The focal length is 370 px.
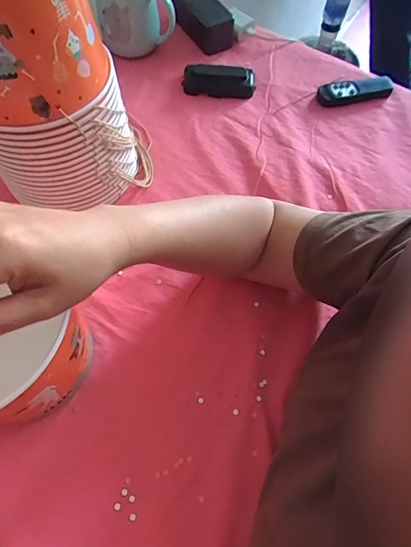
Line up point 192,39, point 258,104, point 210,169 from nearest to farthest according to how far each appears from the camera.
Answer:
point 210,169, point 258,104, point 192,39

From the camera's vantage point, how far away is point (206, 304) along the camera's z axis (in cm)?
41.7

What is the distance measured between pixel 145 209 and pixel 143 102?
1.128 feet

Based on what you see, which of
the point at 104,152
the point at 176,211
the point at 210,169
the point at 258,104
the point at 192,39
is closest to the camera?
the point at 176,211

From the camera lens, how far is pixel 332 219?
33.6 centimetres

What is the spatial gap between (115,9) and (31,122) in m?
0.323

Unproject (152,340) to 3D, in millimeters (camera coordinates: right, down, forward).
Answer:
(-57, 72, 398)

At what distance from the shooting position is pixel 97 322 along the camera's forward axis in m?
0.406

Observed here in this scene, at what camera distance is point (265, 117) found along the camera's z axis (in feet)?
1.838

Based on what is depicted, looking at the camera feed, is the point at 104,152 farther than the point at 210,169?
No

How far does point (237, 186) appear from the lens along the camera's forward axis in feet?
1.624

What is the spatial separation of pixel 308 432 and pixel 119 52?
61.7 cm

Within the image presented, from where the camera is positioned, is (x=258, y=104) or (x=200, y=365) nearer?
(x=200, y=365)

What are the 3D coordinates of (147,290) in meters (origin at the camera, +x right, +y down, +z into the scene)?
(-0.066, 0.019, 0.423)

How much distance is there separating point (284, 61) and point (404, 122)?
0.719 ft

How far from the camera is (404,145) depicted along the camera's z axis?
1.775 ft

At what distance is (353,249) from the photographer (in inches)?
11.87

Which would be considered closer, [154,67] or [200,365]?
[200,365]

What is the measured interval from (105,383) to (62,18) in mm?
326

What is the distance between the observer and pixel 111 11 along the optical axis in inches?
21.51

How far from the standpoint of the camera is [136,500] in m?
0.334

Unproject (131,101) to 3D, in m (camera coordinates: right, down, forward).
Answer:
(-0.109, -0.254, 0.547)

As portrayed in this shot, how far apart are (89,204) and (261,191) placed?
221 mm
